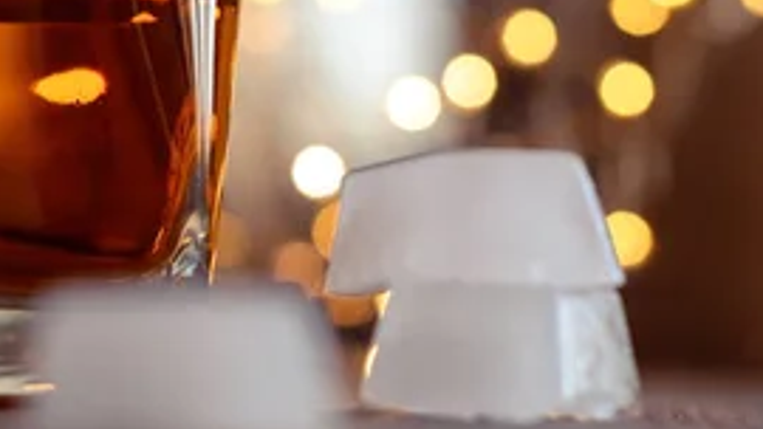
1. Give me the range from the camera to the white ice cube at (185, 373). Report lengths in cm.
32.4cm
